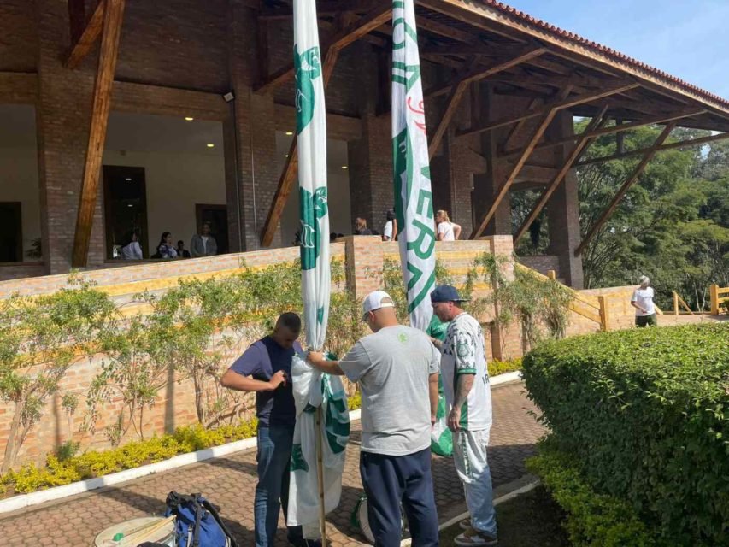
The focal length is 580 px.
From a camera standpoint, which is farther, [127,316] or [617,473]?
[127,316]

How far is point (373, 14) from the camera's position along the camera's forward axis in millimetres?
9719

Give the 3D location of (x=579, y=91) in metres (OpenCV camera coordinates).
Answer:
(6.28, -5.34, 17.03)

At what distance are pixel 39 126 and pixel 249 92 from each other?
4239 millimetres

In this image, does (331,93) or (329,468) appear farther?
(331,93)

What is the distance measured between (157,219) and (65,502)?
11.1 metres

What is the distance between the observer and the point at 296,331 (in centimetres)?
384

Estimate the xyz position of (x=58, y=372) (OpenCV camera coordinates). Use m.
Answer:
(-3.23, 1.04, 6.13)

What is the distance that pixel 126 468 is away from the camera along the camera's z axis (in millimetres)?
6125

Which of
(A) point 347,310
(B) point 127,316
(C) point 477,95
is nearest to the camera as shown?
(B) point 127,316

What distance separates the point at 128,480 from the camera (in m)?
5.95

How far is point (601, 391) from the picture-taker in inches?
141

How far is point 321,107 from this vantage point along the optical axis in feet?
13.5

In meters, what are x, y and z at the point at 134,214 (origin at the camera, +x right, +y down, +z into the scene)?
(-5.96, -1.52, 15.07)

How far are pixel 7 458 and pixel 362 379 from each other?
4.63m

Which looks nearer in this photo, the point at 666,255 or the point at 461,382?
the point at 461,382

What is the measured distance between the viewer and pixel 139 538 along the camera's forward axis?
3.21 meters

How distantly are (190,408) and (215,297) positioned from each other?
1.42 m

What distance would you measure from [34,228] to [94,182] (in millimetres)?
6099

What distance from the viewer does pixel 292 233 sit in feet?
62.8

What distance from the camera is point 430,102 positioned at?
54.7ft

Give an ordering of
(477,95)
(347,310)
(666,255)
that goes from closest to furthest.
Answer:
(347,310), (477,95), (666,255)

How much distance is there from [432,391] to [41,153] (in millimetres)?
9308
